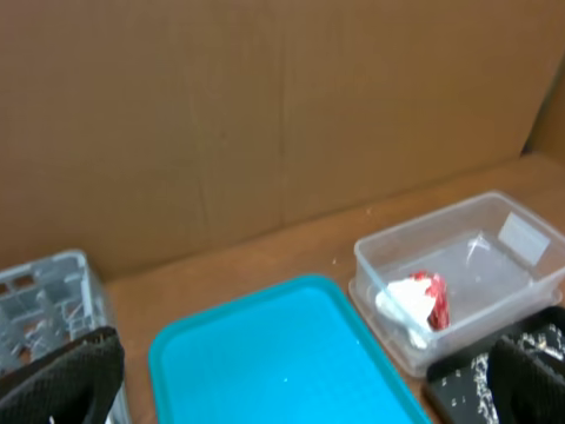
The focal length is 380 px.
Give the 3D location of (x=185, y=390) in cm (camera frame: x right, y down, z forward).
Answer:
(-12.9, 23.9, 51.9)

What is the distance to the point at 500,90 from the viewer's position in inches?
30.28

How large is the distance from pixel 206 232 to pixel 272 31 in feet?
1.18

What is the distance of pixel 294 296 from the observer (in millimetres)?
632

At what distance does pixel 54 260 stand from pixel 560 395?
0.64m

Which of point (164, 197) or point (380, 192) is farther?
point (380, 192)

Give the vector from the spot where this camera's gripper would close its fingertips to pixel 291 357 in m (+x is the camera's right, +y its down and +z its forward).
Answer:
(0.008, 0.175, 0.455)

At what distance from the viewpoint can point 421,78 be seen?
67.0cm

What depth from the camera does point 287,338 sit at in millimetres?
573

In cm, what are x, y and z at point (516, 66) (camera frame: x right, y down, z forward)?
(47.5, -29.6, 74.2)

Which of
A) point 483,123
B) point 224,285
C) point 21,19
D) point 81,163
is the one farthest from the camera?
point 483,123

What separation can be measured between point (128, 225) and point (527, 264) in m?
0.68

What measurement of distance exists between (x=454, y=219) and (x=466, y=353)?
0.24m

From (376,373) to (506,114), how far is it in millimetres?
655

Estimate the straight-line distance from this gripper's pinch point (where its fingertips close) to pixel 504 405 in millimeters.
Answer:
49

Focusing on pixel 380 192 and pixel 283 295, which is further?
pixel 380 192

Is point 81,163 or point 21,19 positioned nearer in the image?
point 21,19

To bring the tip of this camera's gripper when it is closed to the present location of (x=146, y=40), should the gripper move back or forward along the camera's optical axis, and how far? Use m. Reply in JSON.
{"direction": "forward", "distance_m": 0.377}

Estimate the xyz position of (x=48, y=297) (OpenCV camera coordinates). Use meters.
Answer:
(-0.336, 0.123, 0.571)

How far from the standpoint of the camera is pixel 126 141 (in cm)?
54.2

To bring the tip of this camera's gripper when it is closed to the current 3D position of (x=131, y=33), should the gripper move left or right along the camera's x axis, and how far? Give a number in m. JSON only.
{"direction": "left", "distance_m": 0.183}

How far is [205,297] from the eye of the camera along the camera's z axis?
644 mm

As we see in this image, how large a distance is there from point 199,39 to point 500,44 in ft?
1.84

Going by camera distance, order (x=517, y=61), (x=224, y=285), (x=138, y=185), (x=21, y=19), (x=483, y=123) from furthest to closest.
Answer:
(x=483, y=123) > (x=517, y=61) > (x=224, y=285) > (x=138, y=185) > (x=21, y=19)

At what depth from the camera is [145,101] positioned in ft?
1.70

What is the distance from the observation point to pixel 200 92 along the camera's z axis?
1.764 ft

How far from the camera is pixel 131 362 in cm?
55.8
